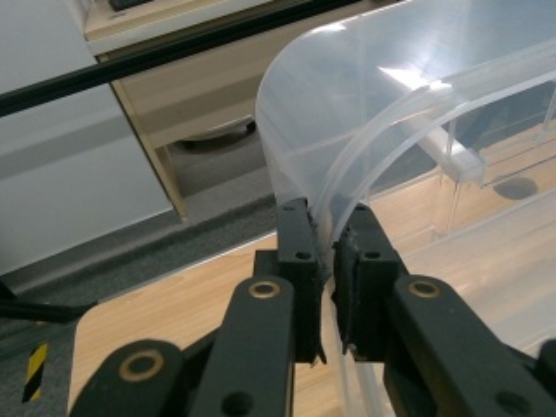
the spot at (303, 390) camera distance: 0.33 m
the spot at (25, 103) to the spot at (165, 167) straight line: 0.65 m
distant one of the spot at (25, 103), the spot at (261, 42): the spot at (261, 42)
